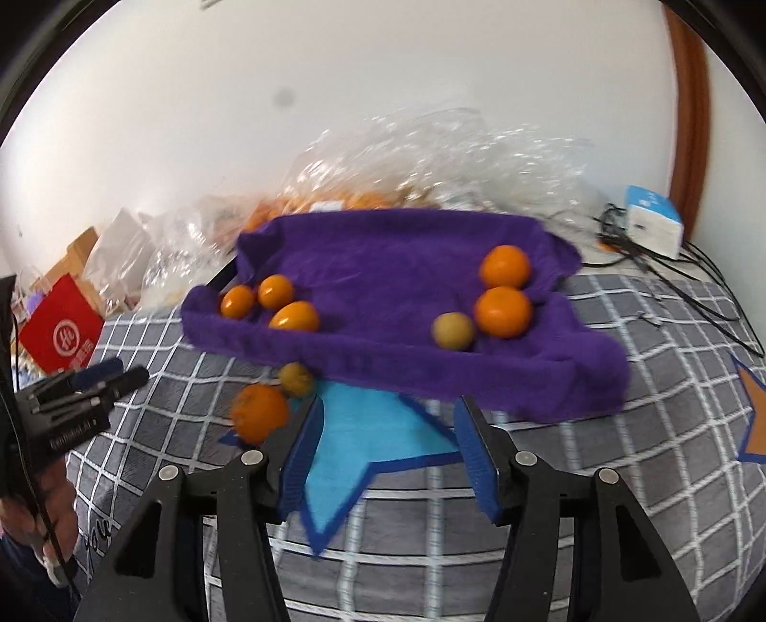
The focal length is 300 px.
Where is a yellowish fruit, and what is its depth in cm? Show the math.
Position in the image: (453, 331)
Opposite edges: (432, 328), (475, 334)
Apparent span = √((475 - 432)² + (334 - 328)²) = 43 px
Physical span ≈ 3.0 cm
Depth = focal length × physical span / apparent span = 300 × 3.0 / 43 = 20.9 cm
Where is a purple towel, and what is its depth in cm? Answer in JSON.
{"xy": [378, 275], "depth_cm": 28.7}
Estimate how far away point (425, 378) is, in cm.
17.7
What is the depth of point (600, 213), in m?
0.38
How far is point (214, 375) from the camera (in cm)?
22.1
